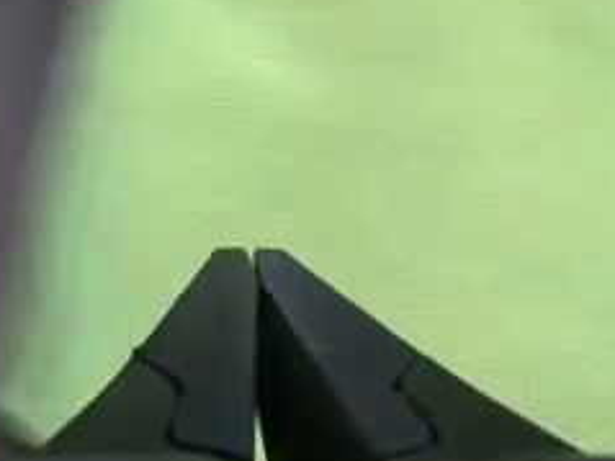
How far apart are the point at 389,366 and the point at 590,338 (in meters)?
0.155

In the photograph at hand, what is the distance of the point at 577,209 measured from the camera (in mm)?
225

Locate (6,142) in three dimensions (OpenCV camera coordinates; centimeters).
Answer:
(-7.0, -2.0, 18.6)

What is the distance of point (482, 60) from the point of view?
226mm

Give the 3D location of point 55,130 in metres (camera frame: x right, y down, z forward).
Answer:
(-0.060, -0.024, 0.190)

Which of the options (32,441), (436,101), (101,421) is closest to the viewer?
(101,421)

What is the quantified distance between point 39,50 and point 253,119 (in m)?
0.055

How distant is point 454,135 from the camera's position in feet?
0.719

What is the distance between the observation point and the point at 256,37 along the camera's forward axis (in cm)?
20.8

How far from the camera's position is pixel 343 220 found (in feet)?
0.675

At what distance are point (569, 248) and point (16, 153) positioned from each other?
0.139m

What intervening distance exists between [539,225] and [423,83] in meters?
0.046

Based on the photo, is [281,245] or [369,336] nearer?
[369,336]

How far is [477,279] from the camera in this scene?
21.3 cm

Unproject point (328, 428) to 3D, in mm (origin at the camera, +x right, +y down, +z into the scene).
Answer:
(1, 16, 72)

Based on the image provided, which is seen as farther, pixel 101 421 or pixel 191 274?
pixel 191 274

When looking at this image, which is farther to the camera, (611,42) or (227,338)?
(611,42)

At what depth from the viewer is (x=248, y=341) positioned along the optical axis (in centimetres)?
8.0

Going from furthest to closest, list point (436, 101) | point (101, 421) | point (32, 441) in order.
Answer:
point (436, 101), point (32, 441), point (101, 421)

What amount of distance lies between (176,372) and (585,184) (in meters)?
0.177

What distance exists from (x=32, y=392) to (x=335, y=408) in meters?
0.126

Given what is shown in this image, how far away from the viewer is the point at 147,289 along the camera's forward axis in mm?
189

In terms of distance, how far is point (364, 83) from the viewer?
8.45 inches
